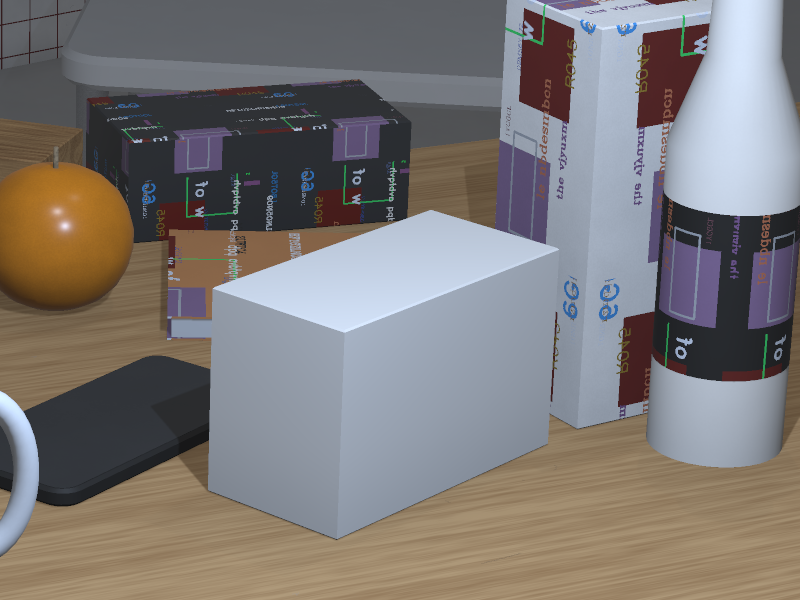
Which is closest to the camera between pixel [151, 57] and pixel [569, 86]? Pixel [569, 86].
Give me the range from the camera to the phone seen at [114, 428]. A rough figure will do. 150 centimetres.
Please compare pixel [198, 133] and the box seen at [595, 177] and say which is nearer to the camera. The box seen at [595, 177].
